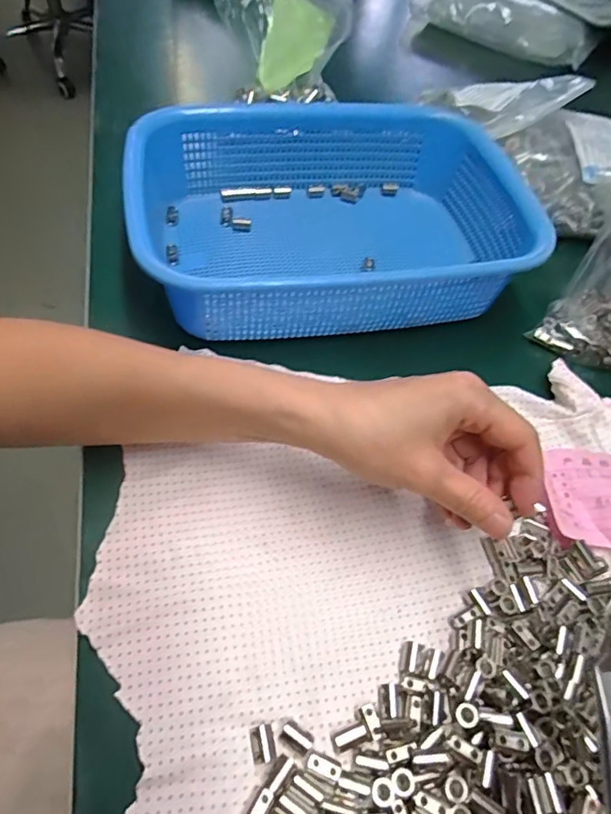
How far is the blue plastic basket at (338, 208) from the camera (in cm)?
40.7
